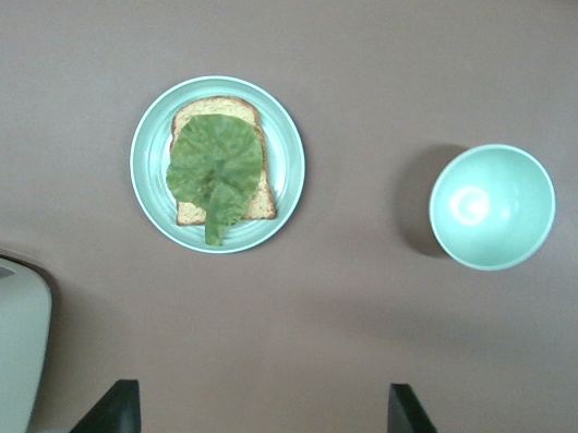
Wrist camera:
Q1. Report the depth value at the green bowl at 492,197. In inches, please.
A1. 19.4

Q2. Would you mind estimating how wide the green bowl at 492,197 is, in inches?
A2. 5.2

